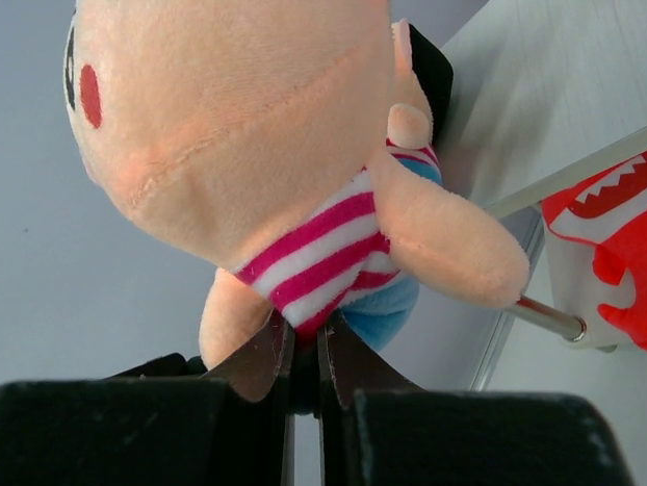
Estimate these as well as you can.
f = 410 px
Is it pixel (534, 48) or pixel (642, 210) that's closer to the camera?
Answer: pixel (534, 48)
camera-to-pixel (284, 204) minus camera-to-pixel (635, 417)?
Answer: -33.7 centimeters
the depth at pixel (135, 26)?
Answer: 8.4 centimeters
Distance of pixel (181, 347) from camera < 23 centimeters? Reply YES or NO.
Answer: NO
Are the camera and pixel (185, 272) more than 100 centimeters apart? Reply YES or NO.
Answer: NO
